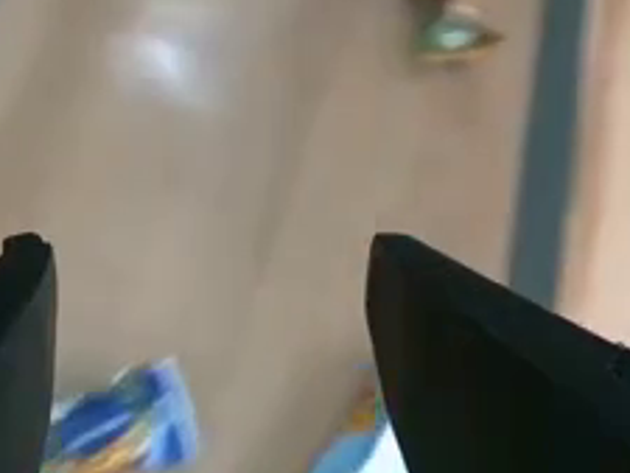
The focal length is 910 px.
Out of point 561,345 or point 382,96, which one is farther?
point 382,96

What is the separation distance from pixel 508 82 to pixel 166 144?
0.17m

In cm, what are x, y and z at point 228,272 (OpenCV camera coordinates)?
(-3.5, 1.4, 36.5)

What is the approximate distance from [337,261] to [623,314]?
0.411 ft

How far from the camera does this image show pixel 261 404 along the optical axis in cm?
35.1

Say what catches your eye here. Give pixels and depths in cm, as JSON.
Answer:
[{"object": "blue bar", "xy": [107, 424], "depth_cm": 30.7}]

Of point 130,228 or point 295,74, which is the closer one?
point 130,228

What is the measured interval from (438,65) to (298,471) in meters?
0.20

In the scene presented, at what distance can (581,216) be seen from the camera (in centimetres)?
42.8

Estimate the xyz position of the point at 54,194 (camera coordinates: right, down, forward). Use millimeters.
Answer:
(-104, -16, 352)

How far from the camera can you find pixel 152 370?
0.32 metres

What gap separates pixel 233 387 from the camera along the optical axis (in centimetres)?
35.0

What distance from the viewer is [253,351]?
1.173 feet

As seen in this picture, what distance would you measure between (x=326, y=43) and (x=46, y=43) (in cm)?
12.8

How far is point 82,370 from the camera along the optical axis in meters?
0.33

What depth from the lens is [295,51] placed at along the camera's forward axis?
1.353 feet

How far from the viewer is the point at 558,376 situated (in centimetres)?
7.6

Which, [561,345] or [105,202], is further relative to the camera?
[105,202]
